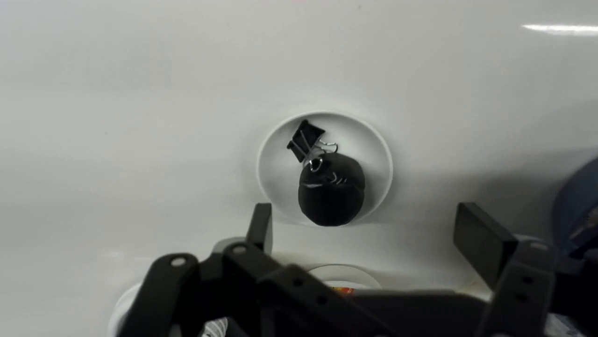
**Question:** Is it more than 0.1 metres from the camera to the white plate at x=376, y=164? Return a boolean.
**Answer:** true

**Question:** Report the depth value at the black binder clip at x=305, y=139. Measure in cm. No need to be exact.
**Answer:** About 29 centimetres from the camera.

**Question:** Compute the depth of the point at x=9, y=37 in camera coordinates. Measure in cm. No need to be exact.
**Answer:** Approximately 28 centimetres.

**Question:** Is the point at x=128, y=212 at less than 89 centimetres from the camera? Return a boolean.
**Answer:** true

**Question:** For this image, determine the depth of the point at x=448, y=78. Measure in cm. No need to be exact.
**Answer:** It's roughly 27 centimetres from the lens.

